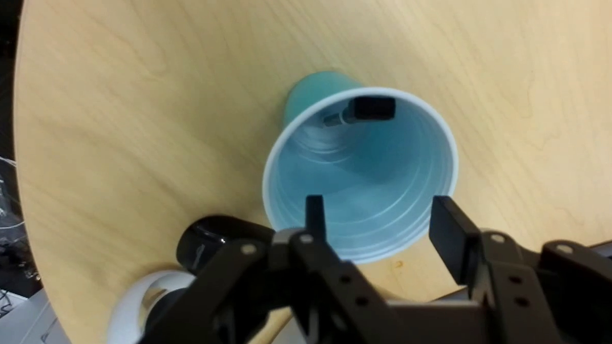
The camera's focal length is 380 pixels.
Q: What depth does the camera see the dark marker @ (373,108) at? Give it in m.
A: The dark marker @ (373,108) sits about 0.165 metres away.
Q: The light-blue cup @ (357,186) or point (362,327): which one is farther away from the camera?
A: My answer is the light-blue cup @ (357,186).
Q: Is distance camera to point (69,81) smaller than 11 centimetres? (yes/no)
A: No.
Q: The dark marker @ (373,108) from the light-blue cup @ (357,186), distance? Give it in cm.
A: Just about 9.0 centimetres.
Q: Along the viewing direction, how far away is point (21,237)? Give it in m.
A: Looks like 1.039 metres.
